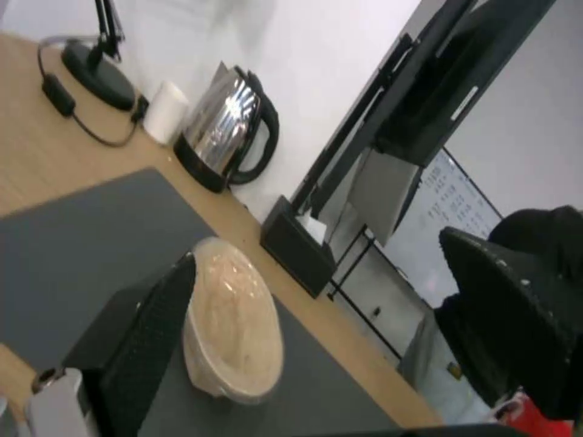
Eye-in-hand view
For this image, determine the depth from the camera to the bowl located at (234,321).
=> 16.2 inches
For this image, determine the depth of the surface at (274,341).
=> 15.4 inches
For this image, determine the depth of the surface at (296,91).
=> 31.5 inches
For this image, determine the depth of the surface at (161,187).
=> 21.8 inches
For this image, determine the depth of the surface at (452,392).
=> 43.7 inches
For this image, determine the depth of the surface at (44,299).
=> 10.3 inches
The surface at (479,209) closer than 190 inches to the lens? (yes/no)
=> Yes
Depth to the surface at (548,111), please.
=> 93.7 inches
